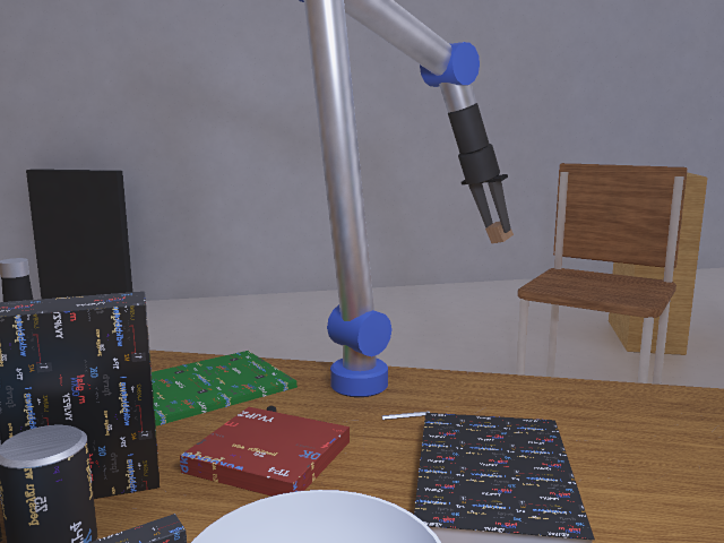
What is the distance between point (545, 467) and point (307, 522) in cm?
28.1

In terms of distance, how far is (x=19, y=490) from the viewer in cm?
54.5

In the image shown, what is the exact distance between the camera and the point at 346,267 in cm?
89.2

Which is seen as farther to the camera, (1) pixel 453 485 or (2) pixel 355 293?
(2) pixel 355 293

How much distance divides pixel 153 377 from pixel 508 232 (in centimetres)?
63.5

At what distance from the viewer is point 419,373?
1.015 metres

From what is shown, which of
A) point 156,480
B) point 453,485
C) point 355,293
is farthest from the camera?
point 355,293

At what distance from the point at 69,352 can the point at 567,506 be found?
20.15 inches

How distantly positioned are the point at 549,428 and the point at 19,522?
0.567 meters

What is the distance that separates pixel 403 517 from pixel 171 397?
49.0cm

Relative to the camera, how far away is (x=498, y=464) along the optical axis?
69.2cm

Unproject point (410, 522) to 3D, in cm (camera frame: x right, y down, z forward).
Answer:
(3.9, 20.2, 51.4)

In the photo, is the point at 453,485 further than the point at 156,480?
No

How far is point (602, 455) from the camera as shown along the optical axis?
763 millimetres

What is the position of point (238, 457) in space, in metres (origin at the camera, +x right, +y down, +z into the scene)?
(-0.139, 0.209, 0.718)

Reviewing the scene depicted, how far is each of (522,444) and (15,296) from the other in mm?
612

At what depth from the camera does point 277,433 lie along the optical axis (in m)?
0.772

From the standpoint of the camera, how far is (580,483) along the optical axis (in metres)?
0.703

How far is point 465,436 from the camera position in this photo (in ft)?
2.478

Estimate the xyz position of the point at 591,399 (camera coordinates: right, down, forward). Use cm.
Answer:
(33.1, 18.5, 91.7)

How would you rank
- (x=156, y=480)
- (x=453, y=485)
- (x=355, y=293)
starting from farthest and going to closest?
(x=355, y=293) → (x=156, y=480) → (x=453, y=485)

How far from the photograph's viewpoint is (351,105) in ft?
2.741
